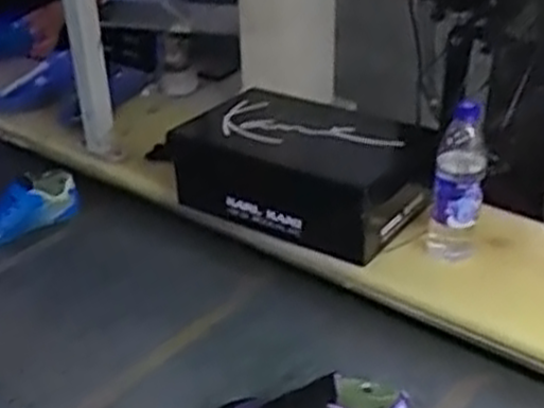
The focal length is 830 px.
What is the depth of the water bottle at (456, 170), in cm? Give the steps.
Edge pixels: (469, 99), (449, 260)
True size ≈ 22.9 cm
Size in pixels = sqrt((469 - 449)^2 + (260 - 99)^2) = 162 px
Depth = focal length * true size / size in pixels = 830 * 22.9 / 162 = 117.3 cm
